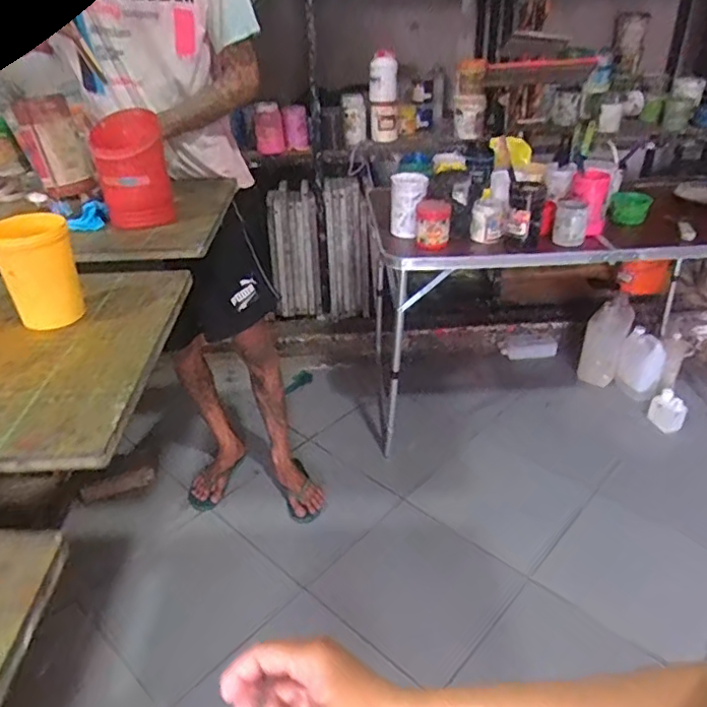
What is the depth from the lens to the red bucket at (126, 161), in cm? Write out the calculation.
Edge pixels: (119, 111), (142, 229)
Physical span across the line of sight ≈ 21.0 cm
Apparent span = √((142 − 119)² + (229 − 111)²) = 120 px
Focal length ≈ 590 px
Depth = focal length × physical span / apparent span = 590 × 21.0 / 120 = 103.2 cm
